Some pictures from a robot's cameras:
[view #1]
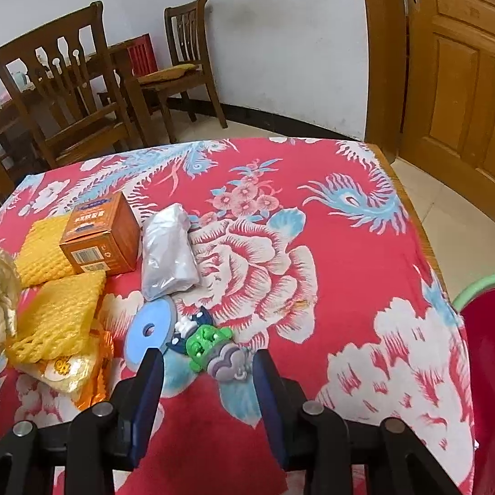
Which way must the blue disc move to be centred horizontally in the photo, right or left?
right
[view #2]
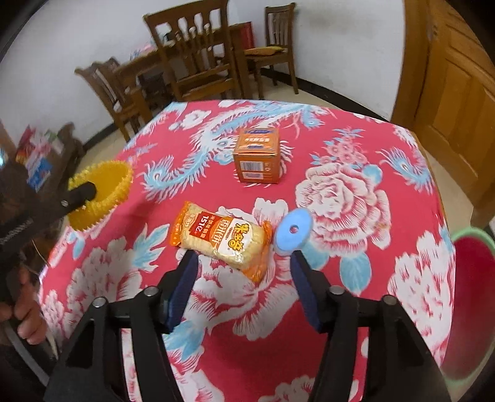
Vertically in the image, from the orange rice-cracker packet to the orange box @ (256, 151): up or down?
up
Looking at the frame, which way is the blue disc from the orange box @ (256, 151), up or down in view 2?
down
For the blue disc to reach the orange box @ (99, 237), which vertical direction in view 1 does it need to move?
up
